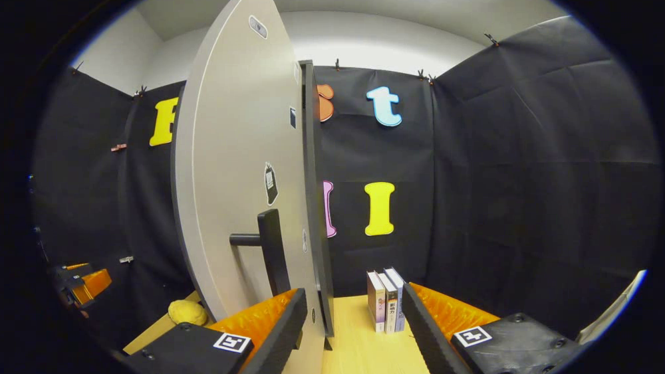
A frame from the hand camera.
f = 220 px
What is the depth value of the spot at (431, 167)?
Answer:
Approximately 537 mm.
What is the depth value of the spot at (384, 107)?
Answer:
Approximately 525 mm.
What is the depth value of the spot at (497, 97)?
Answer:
Approximately 289 mm.
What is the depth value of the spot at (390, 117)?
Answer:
Approximately 527 mm.
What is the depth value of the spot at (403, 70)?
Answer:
Approximately 577 mm.
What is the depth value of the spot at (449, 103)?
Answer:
Approximately 458 mm.
